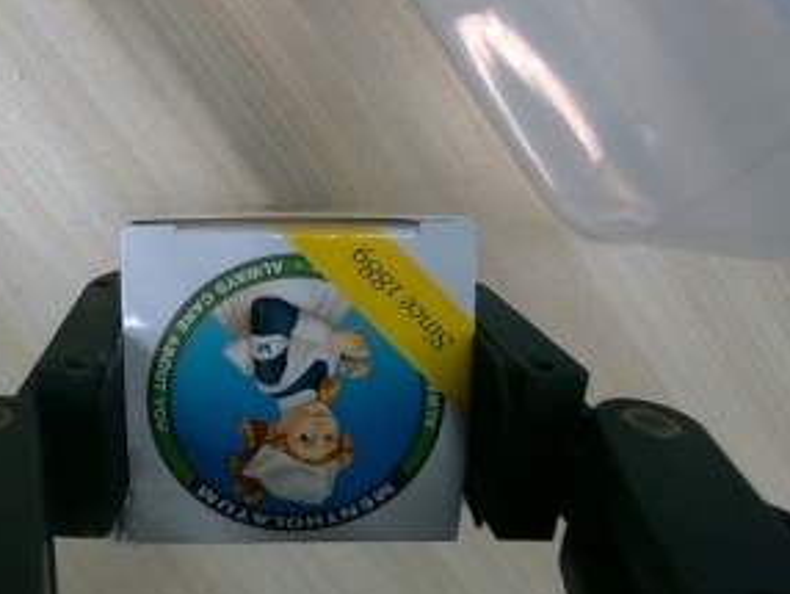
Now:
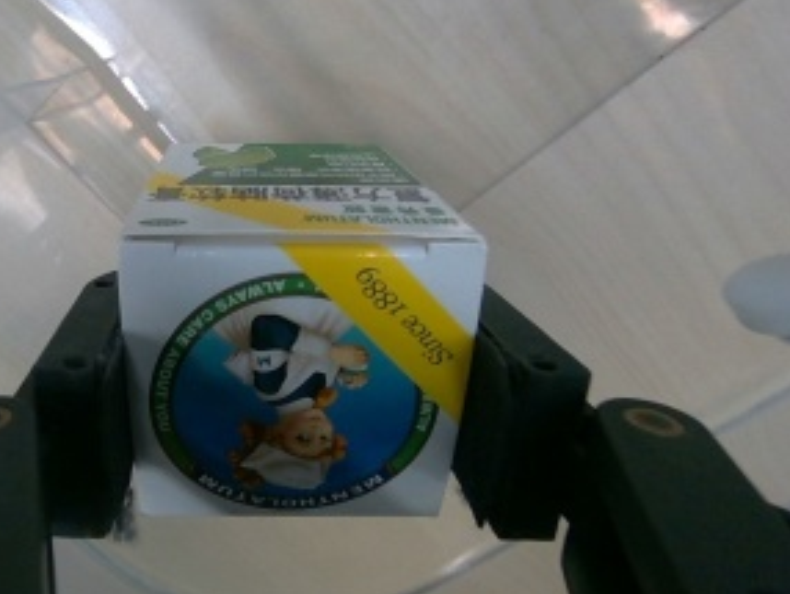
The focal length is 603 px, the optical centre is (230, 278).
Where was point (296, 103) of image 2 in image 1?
[673, 10]
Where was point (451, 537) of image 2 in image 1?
hidden
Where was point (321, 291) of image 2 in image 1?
moved
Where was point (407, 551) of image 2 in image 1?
hidden
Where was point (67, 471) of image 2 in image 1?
on the gripper
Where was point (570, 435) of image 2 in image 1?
on the gripper
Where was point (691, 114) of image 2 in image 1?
out of view
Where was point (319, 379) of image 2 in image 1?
moved
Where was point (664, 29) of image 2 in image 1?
out of view
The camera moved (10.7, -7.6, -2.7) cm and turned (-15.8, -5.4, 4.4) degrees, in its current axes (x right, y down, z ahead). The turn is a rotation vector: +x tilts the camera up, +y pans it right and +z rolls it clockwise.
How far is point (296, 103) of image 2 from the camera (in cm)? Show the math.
Same point in image 1: (673, 10)
Lens distortion: small
With the camera's turn undone = (673, 10) rotated by (15.8, 5.4, -4.4) degrees = (840, -313)
Shift in x = 840 - 296 = 544 px
Pixels from centre = 840 - 230 = 610 px
Depth = (focal length · move right - pixels from centre · move ahead) / shift = (603 · 10.7 - 610 · (-2.7)) / 544 = (6452.1 - (-1647)) / 544 = 8099.1 / 544 = 14.9 cm
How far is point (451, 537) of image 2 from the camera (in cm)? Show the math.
Same point in image 1: hidden, so can't triangulate
Estimated depth ≈ 20.1 cm
